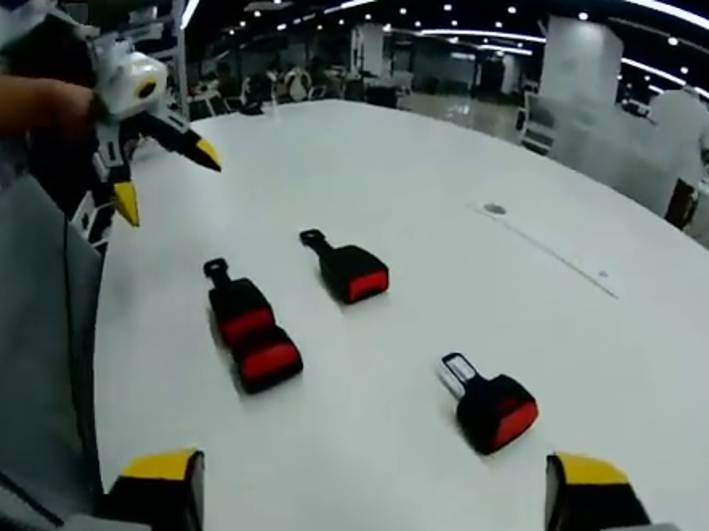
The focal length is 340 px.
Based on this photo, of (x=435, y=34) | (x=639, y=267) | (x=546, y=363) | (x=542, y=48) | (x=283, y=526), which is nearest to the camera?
(x=283, y=526)

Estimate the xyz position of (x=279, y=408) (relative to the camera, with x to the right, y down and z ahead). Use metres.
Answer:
(-0.057, 0.106, 0.234)

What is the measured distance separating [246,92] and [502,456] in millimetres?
5577

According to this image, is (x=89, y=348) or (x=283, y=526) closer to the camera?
(x=283, y=526)

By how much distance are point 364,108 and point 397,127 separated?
49.4cm

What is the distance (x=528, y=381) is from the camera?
0.831 feet

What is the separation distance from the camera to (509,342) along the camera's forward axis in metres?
0.29

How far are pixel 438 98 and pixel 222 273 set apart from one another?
590.9cm

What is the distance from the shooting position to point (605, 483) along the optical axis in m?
0.07

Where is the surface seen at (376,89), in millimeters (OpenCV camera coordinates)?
(343, -2927, 5062)

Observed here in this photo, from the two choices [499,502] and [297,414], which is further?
[297,414]

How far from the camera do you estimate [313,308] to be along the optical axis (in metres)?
0.33

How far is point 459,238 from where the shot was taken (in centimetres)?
45.0

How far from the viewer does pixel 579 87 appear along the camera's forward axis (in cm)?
323.5

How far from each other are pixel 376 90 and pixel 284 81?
1.46 metres

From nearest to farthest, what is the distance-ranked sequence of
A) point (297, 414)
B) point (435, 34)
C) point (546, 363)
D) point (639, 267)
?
1. point (297, 414)
2. point (546, 363)
3. point (639, 267)
4. point (435, 34)

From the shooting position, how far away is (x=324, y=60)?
526.5cm

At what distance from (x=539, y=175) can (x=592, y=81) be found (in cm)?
403.8

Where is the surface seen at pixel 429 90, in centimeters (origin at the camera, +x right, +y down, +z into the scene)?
(131.7, -320.8, 548.6)

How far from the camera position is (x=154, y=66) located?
0.904 ft

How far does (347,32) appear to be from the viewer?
5099 millimetres

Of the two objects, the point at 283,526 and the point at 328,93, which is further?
the point at 328,93

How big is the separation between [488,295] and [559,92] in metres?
4.83
